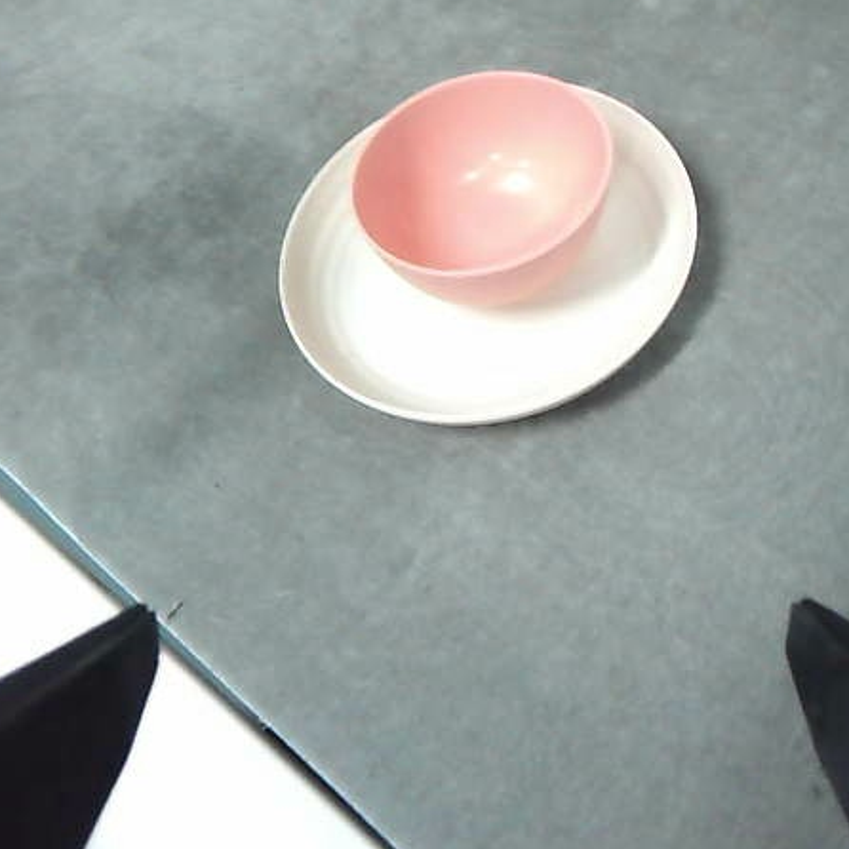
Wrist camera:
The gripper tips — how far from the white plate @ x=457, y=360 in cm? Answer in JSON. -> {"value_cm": 28.6}
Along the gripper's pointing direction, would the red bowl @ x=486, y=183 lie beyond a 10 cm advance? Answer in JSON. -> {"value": true}
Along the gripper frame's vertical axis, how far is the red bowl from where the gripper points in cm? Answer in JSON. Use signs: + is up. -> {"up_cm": 2.8}
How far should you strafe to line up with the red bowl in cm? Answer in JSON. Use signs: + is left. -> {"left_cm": -0.7}
